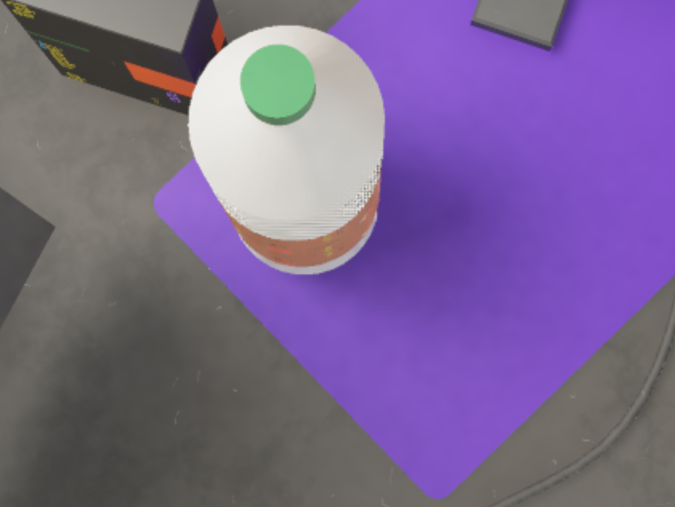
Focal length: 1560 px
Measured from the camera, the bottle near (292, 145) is 25.6 inches away.
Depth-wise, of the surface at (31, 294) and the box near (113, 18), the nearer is the box near (113, 18).
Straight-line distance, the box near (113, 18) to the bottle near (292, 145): 6.6 inches.
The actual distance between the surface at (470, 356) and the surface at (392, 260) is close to 2.9 inches.
